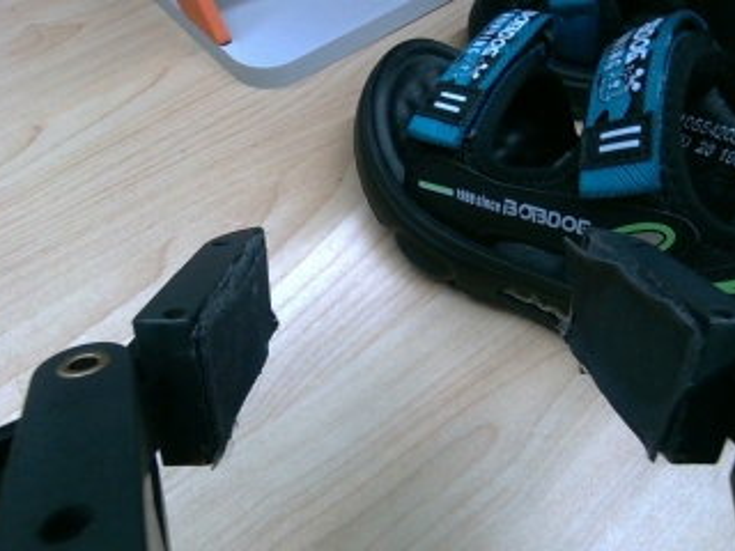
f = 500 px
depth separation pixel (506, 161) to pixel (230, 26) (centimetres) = 8.5
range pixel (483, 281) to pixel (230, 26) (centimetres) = 18.9
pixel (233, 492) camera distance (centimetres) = 15.3
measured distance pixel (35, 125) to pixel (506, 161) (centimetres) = 21.3
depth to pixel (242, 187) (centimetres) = 21.3
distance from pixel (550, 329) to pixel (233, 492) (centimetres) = 11.8
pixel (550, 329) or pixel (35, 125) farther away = pixel (35, 125)
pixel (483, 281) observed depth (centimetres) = 17.0
